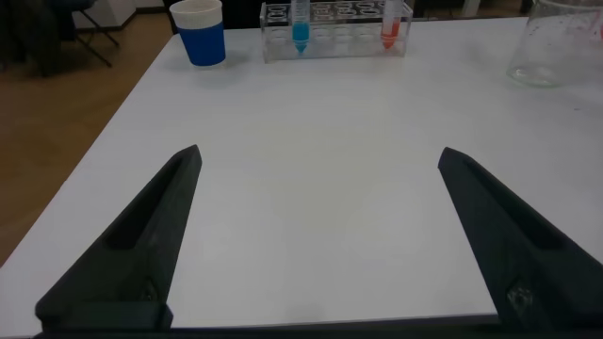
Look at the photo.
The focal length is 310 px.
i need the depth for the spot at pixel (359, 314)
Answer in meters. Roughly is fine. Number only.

0.21

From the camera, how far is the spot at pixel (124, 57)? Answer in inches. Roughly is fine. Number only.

89

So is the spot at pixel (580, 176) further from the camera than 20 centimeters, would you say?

Yes

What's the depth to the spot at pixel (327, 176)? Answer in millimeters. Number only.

307

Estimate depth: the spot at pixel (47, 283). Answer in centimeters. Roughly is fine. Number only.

23

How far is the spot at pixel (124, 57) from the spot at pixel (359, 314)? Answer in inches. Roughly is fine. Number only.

102

